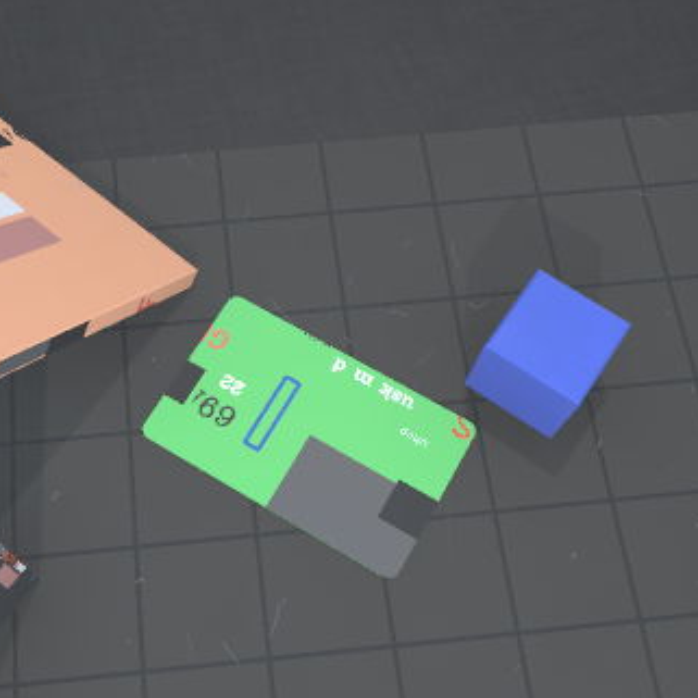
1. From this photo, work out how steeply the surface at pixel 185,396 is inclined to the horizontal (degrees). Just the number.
0
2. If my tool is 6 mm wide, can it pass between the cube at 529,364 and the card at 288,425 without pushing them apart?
Yep
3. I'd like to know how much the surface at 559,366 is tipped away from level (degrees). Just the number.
0
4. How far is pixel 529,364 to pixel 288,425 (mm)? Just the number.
72
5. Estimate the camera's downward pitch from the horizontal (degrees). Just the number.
66
